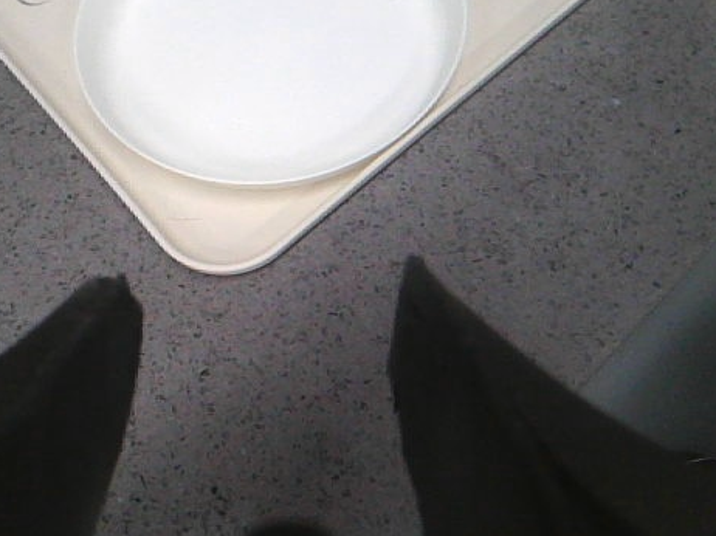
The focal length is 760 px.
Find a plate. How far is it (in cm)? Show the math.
Pixel: (273, 28)
Edges: (75, 32), (464, 32)
Size in pixels = 464 - 75 = 389 px
Actual size: about 18.3 cm
Distance from the camera = focal length * actual size / size in pixels = 760 * 18.3 / 389 = 35.8 cm
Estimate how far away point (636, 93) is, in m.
0.335
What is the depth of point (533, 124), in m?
0.333
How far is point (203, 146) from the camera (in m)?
0.342
